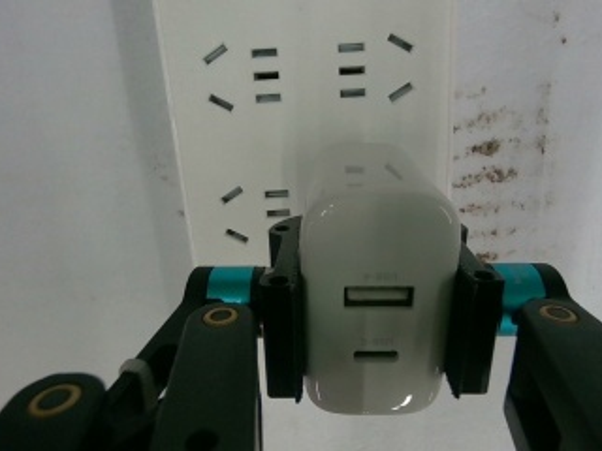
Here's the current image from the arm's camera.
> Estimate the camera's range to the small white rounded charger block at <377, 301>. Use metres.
0.083 metres
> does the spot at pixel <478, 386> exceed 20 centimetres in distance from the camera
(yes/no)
No
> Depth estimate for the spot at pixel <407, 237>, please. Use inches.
3.1 inches
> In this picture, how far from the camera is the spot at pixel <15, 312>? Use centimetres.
17.9 centimetres
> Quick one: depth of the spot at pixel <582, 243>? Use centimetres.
15.9 centimetres
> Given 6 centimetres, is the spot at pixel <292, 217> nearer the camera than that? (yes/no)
No
